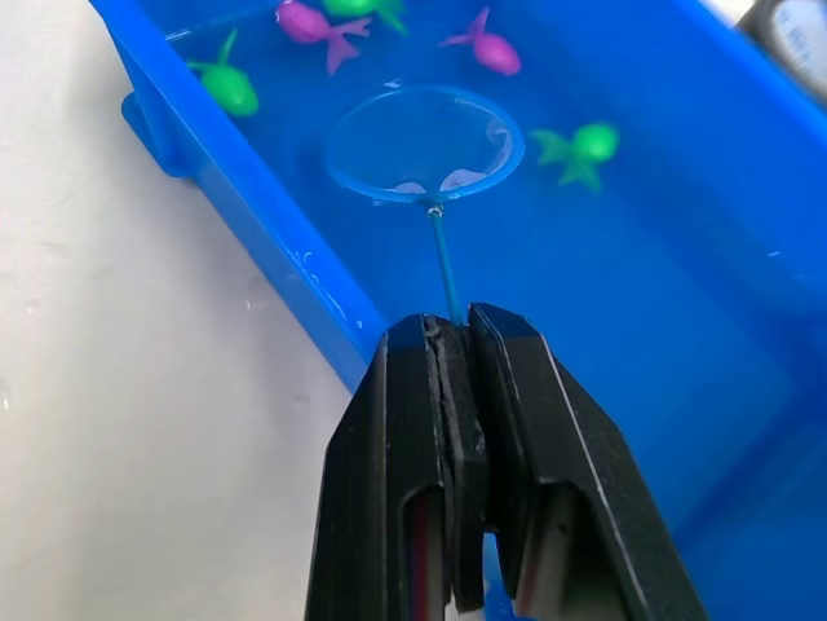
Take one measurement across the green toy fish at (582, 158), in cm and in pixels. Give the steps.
Physical span ≈ 3.2 cm
Endpoints: (540, 163), (614, 155)
Span in pixels = √((614 - 540)² + (163 - 155)²) = 74 px
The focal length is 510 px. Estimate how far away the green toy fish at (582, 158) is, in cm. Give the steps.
Depth = focal length × physical span / span in pixels = 510 × 3.2 / 74 = 22.1 cm
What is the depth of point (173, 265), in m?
0.18
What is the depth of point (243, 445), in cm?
16.5
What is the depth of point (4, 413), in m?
0.16
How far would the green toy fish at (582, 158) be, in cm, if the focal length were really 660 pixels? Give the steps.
Depth = focal length × physical span / span in pixels = 660 × 3.2 / 74 = 28.5 cm
